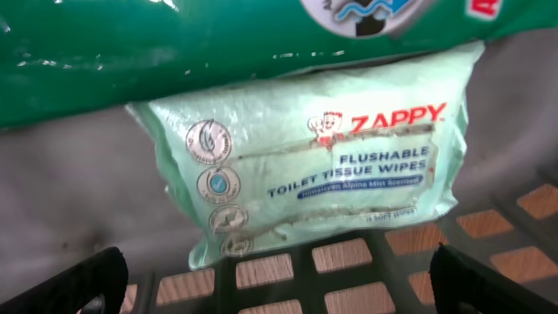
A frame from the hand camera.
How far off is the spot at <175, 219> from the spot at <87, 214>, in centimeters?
3.9 cm
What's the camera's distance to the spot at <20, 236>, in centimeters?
About 13.7 cm from the camera.
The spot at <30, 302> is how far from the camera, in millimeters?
Maybe 61 mm.
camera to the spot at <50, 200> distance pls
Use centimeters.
The camera is 13.0 cm from the spot at <50, 200>.
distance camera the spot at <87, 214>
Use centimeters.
Its depth is about 13.5 cm.
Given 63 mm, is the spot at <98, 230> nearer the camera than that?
No.
